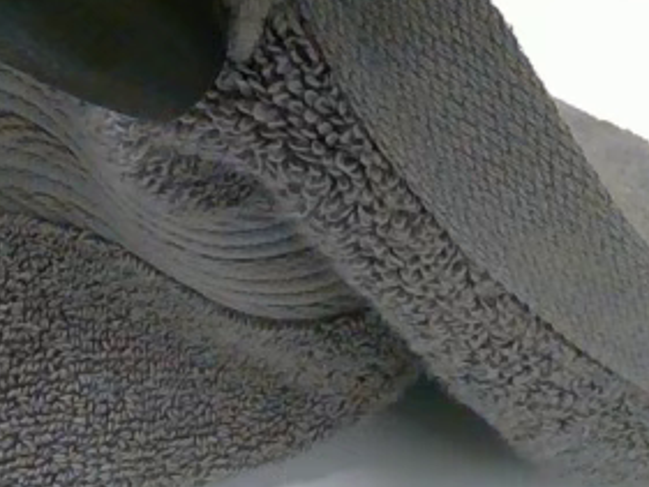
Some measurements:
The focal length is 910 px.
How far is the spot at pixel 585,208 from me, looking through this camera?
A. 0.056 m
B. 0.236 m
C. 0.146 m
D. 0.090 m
C
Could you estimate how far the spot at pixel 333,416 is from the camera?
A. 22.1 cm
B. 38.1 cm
A
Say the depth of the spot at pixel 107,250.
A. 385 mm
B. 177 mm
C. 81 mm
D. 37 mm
B
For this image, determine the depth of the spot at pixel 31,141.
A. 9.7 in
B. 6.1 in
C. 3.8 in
B
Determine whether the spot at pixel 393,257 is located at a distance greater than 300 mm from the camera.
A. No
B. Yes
A
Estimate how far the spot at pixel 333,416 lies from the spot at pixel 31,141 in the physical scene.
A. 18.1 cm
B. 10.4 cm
B
